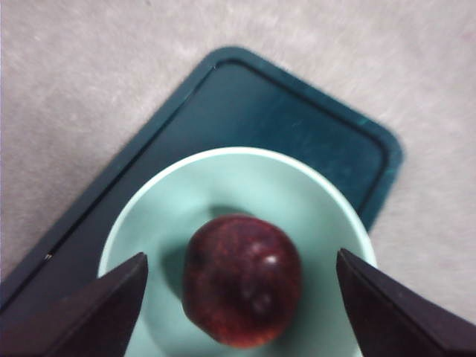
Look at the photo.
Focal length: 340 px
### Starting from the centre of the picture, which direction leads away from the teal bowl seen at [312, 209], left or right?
Left

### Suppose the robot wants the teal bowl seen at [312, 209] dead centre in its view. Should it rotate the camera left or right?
Right

